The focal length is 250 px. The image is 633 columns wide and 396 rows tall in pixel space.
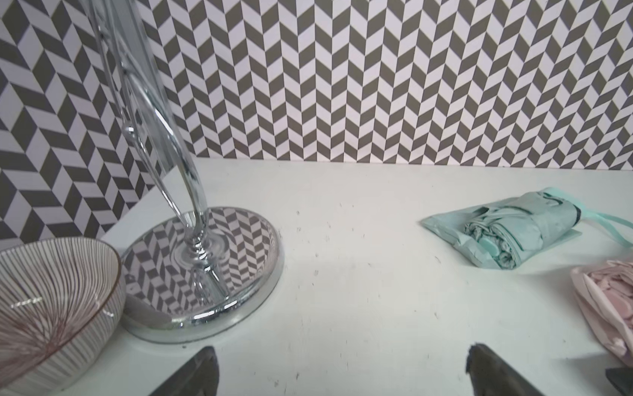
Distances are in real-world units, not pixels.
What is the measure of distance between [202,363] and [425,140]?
0.460 metres

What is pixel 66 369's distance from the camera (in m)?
0.157

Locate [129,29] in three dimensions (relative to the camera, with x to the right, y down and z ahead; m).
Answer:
(-0.240, -0.202, 0.342)

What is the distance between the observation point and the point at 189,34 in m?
0.375

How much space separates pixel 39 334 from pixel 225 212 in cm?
17.5

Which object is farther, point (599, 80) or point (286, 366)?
point (599, 80)

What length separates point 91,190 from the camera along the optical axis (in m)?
0.341

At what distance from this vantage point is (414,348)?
19.7 centimetres

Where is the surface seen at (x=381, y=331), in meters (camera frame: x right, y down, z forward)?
(0.055, 0.106, 0.209)

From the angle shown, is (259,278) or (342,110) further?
(342,110)

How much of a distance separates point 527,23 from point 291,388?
0.530 m

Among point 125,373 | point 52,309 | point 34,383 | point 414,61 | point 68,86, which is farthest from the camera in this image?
point 414,61

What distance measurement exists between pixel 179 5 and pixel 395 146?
1.236 ft

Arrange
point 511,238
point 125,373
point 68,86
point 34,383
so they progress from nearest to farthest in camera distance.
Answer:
point 34,383
point 125,373
point 511,238
point 68,86

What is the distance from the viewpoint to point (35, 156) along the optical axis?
282 mm

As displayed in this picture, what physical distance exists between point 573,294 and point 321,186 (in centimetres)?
30.7

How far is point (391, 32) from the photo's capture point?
1.212 ft

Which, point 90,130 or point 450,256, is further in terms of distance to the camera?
point 90,130

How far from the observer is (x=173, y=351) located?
0.200 m

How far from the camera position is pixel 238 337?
0.679 ft

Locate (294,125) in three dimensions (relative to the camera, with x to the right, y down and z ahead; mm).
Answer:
(-35, -115, 439)

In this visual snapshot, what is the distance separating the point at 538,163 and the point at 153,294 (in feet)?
2.087

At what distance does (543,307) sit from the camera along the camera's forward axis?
22.1 centimetres
